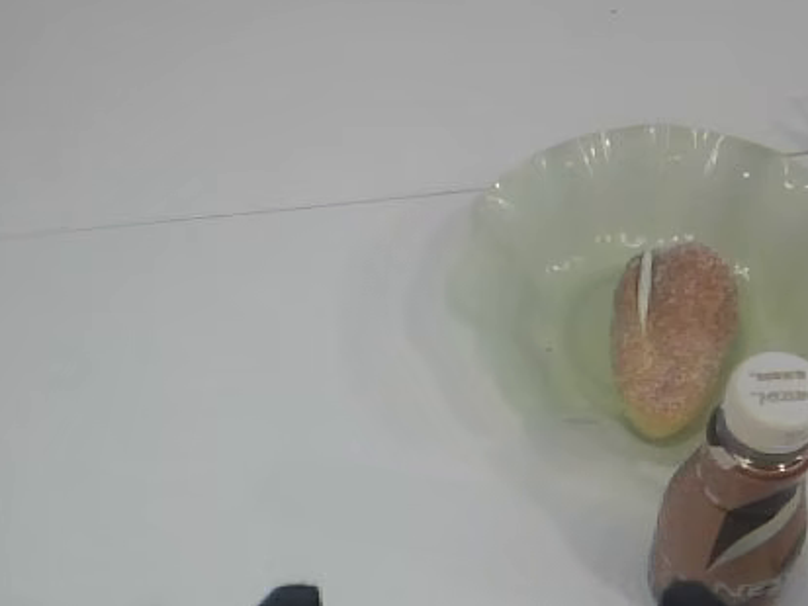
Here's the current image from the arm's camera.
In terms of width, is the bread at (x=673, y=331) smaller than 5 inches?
yes
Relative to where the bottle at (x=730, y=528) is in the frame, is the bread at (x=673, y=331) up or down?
up
